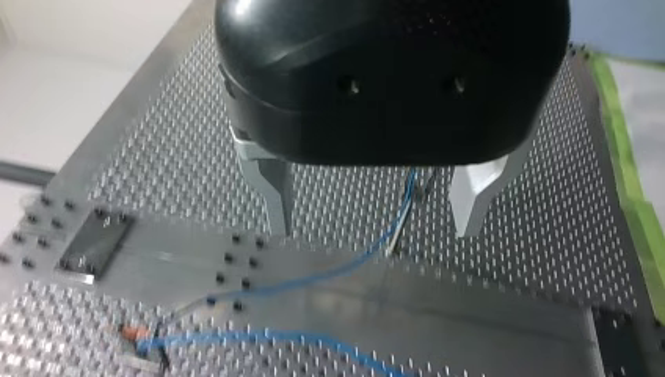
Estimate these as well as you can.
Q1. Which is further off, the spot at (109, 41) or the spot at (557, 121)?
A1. My answer is the spot at (109, 41).

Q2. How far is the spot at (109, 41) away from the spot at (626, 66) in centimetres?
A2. Approximately 169.7 centimetres.

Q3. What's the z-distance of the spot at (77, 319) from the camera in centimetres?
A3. The depth is 50.5 centimetres.

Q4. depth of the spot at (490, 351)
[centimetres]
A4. The depth is 53.6 centimetres.

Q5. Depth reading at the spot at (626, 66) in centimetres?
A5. 99.3 centimetres or so.

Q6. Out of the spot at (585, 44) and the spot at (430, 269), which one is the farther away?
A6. The spot at (585, 44) is further.

